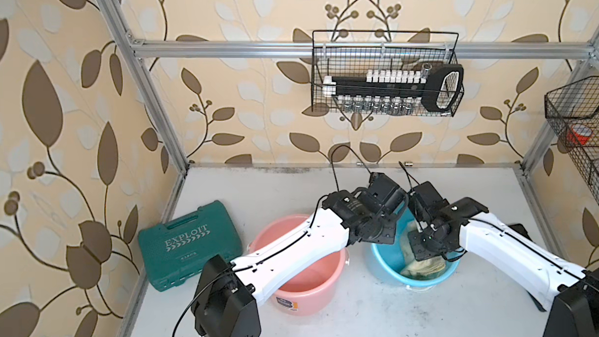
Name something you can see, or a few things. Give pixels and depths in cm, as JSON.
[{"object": "green tool case", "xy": [174, 251], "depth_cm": 96.2}, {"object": "black socket holder rail", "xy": [399, 91], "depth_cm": 87.1}]
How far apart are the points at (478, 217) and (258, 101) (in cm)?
73.3
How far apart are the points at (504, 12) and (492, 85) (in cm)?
20.4
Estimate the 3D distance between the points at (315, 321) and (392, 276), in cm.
24.6
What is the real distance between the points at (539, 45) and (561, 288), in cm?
73.9
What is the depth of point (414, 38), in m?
0.926
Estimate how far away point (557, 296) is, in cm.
45.5
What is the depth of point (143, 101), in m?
1.034
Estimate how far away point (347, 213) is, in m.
0.575
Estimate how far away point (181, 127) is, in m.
1.153
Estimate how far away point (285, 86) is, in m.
1.027
